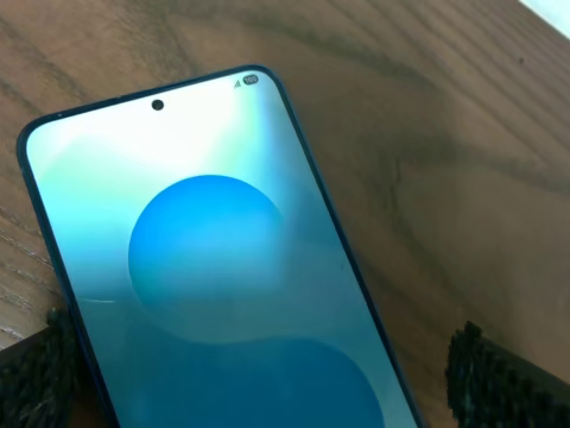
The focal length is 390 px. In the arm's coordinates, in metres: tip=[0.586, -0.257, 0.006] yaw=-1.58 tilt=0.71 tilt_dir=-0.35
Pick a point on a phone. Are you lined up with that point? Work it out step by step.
Phone: at (230, 262)
Where the gripper would land, going straight down: (253, 345)
Offset right in the image: about -0.007 m
Offset up in the image: about 0.022 m
Image right, in the arm's axes = (cos(yaw), sin(yaw)) = (cos(-1.58), sin(-1.58)) = (-0.009, -1.000)
Image up, in the arm's axes = (-sin(yaw), cos(yaw)) = (1.000, -0.009)
Move = offset right * image right + offset up * image up = -0.007 * (-0.009, -1.000) + 0.022 * (1.000, -0.009) = (0.022, 0.007) m
Target = tip + move = (0.586, -0.257) + (0.022, 0.007) = (0.608, -0.250) m
Length of the move = sqrt(0.022^2 + 0.007^2) = 0.023 m
Lined up (within 0.02 m)? 0.023 >= 0.02, so no
